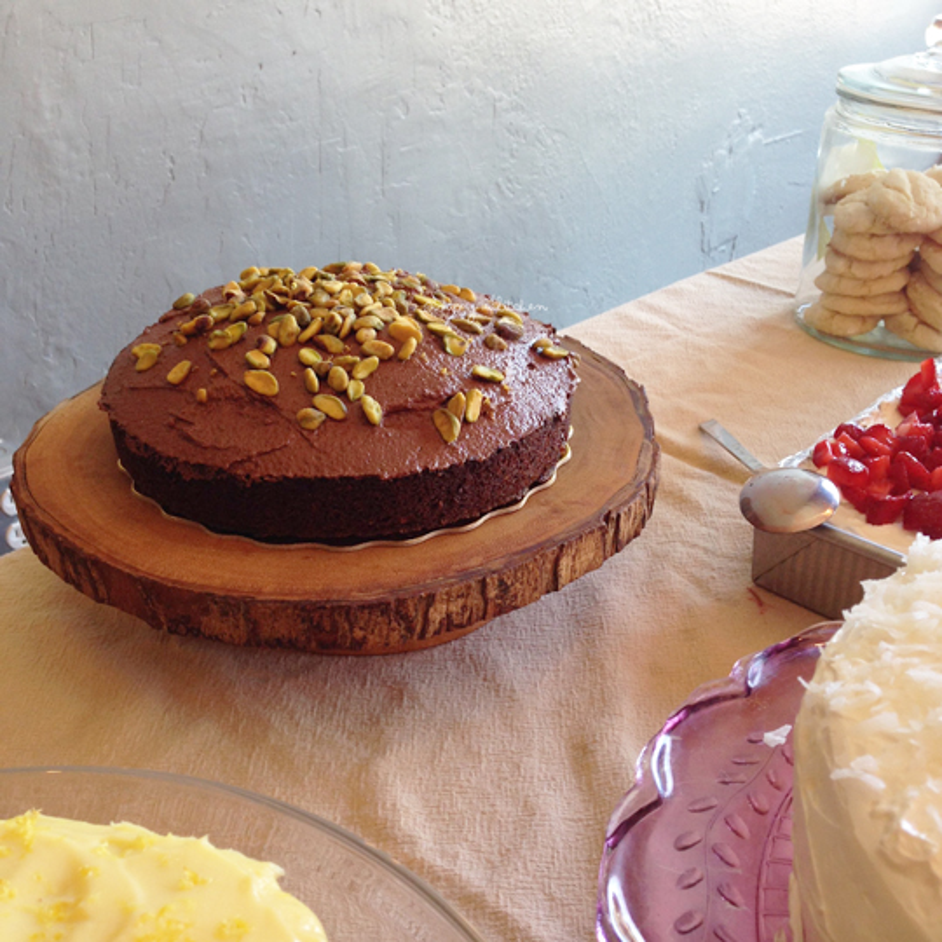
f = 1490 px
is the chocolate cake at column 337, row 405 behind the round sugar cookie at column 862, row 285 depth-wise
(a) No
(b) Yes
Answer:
a
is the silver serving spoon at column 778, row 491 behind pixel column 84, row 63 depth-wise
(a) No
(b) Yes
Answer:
a
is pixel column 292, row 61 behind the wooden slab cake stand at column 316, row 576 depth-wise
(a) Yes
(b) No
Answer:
a
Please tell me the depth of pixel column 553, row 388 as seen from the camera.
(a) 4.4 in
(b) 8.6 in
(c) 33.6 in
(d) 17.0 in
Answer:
c
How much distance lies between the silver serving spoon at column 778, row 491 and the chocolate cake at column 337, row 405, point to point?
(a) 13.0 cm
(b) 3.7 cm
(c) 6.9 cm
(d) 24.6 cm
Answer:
d
